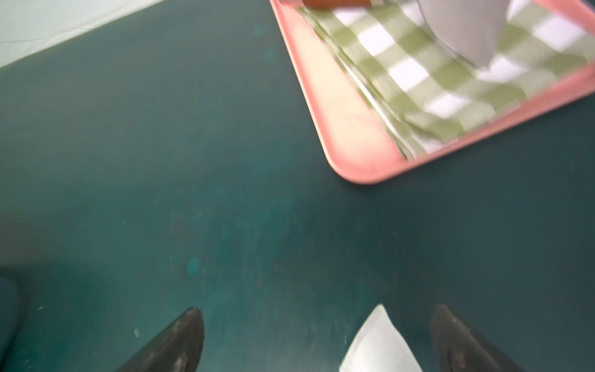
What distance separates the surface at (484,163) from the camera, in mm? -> 166 mm
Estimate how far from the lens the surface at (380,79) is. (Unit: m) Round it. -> 0.21 m
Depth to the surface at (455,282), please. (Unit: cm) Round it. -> 15 cm
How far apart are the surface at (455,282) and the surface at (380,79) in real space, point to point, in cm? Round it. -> 16 cm
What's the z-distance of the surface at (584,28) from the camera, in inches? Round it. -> 6 in
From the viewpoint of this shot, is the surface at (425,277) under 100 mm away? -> no
